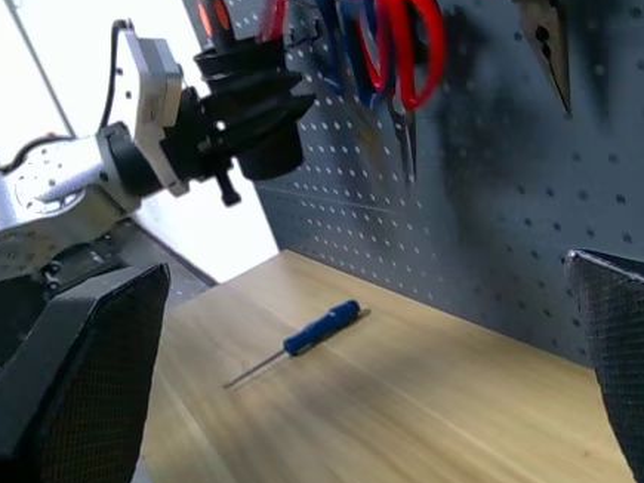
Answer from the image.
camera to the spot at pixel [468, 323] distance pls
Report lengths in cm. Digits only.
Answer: 51.6
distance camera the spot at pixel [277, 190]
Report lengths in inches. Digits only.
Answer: 30.4
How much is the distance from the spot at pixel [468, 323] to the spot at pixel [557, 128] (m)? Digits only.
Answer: 0.229
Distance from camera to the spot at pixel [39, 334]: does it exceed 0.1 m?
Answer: no
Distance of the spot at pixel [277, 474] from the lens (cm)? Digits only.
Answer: 43.5
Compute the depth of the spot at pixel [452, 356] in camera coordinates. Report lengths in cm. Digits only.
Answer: 48.5
